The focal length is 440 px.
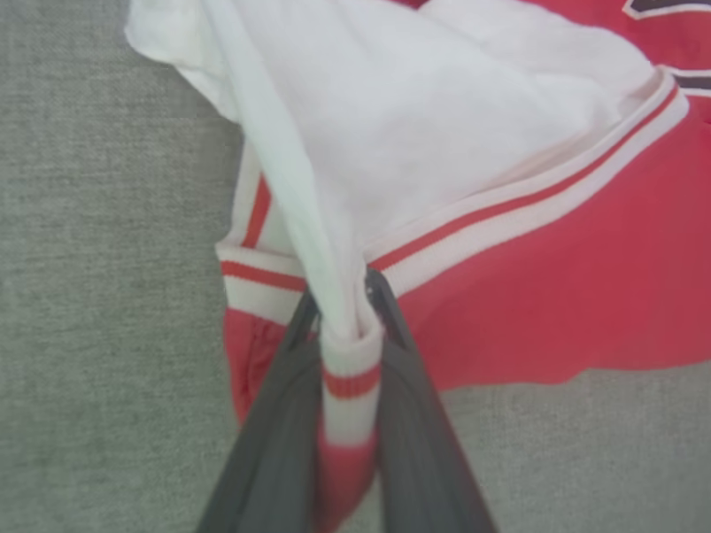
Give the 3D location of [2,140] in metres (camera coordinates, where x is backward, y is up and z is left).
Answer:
(-0.106, 0.031, 0.088)

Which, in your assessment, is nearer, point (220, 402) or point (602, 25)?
point (220, 402)

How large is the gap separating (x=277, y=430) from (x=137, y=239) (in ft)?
0.24

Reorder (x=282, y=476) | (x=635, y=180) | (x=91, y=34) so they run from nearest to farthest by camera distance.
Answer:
(x=282, y=476) → (x=91, y=34) → (x=635, y=180)

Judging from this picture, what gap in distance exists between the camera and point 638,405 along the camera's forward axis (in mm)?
161

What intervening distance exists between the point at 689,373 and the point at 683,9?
5.39 inches

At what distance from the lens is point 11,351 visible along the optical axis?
107mm

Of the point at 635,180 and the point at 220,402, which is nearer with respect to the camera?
the point at 220,402

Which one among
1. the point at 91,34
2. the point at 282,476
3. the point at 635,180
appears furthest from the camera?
the point at 635,180

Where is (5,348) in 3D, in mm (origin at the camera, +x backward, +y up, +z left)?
(-106, -20, 86)

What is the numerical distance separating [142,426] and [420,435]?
8.4 centimetres

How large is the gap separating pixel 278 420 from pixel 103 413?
0.07 m

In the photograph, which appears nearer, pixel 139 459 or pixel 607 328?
pixel 139 459

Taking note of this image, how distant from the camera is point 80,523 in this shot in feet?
0.37

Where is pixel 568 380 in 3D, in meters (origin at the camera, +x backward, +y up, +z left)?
(-0.152, -0.040, -0.075)

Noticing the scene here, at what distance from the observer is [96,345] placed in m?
0.11

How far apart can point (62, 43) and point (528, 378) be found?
16.8cm

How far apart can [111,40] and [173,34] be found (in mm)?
17

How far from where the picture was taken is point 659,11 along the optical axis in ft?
0.48

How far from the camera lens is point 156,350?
11.5 centimetres

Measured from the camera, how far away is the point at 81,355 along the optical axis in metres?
0.11

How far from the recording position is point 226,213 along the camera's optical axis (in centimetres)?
11.9

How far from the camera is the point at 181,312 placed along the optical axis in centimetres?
11.6
